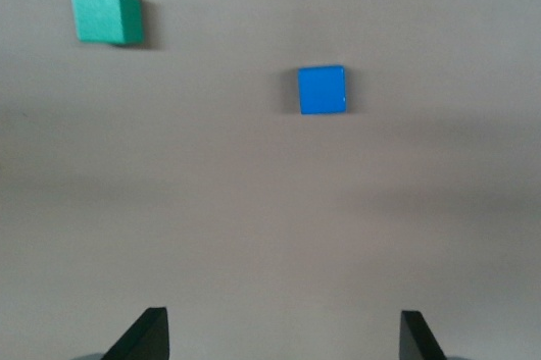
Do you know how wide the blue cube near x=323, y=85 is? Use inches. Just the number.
2.0

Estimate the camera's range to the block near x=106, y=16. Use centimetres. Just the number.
40.3

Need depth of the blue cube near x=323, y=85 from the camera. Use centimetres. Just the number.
42.5

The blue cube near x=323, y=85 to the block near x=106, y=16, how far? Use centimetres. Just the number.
23.4

